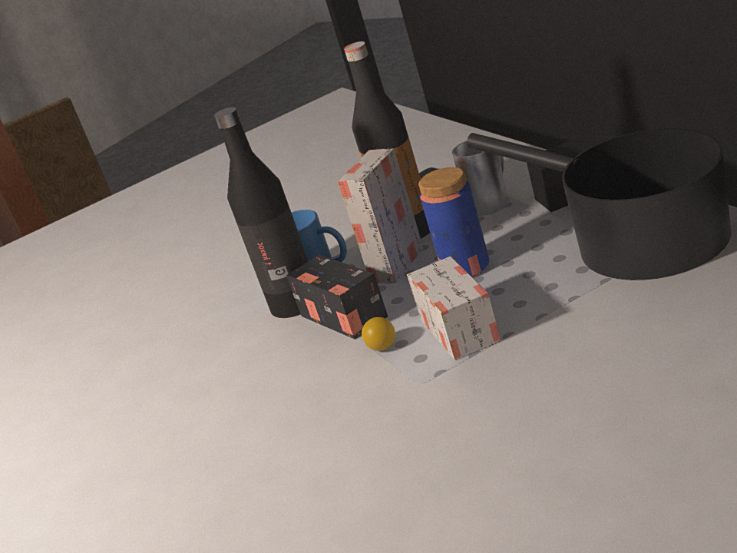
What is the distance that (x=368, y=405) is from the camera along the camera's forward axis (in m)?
1.287

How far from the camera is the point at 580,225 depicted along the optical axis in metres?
1.380

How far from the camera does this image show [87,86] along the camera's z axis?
16.885 feet

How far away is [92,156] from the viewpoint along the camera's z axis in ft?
11.322

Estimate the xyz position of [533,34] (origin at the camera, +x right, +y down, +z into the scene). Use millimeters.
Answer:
(307, -448, 2012)

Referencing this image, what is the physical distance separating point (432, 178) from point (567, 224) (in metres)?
0.223

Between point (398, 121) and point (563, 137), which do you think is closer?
point (398, 121)

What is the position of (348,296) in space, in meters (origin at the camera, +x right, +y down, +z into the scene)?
(-0.026, 0.025, 1.402)

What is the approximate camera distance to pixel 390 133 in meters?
1.548

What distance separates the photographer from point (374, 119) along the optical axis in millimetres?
1540

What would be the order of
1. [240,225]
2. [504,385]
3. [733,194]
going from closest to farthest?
[504,385]
[240,225]
[733,194]

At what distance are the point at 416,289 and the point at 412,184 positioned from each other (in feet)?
0.885

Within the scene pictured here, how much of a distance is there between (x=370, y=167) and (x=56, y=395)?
1.790 feet

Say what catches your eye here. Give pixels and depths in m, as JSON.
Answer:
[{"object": "box", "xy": [454, 307], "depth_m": 1.286}, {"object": "jar", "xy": [454, 219], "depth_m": 1.433}]

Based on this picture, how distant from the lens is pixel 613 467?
107.3 cm

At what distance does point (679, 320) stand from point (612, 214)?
155mm

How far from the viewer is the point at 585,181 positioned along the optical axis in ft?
4.801

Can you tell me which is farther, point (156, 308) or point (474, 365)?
point (156, 308)
